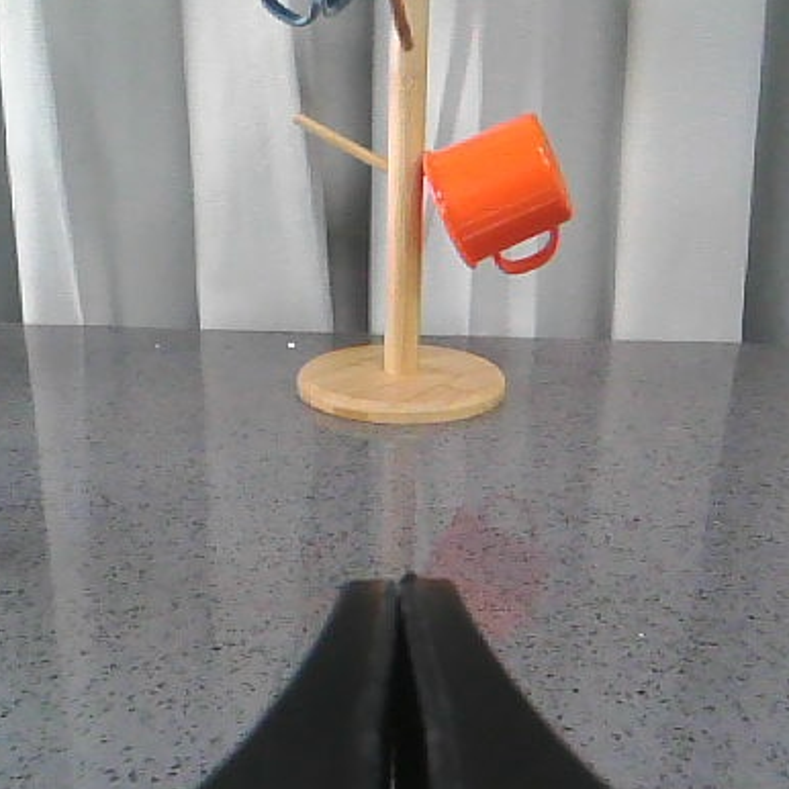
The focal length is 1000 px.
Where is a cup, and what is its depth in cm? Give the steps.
Position in the image: (497, 187)
Edge pixels: (446, 224), (562, 179)
Size in pixels = sqrt((562 - 446)^2 + (224 - 179)^2) = 124 px
Real size: about 6.8 cm
Depth = focal length * real size / size in pixels = 1000 * 6.8 / 124 = 54.8 cm
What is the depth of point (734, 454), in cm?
54.0
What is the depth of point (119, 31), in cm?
73.2
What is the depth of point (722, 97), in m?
0.681
